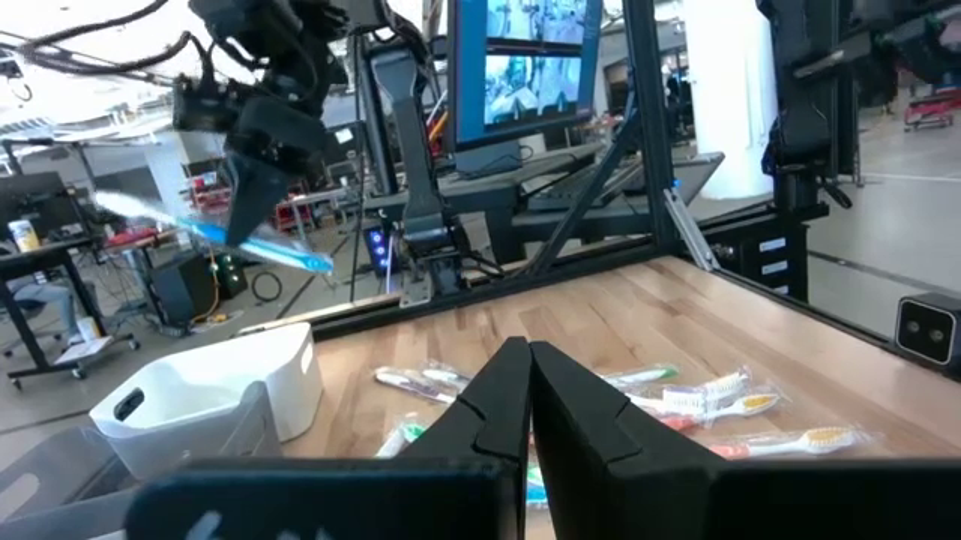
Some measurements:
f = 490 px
right shift needed to reach the toothbrush seen at (272, 249)?
=> Nope
Distance from the jaw tips to the toothbrush seen at (272, 249) along the approach axis?
=> 30.2 centimeters along the approach axis.
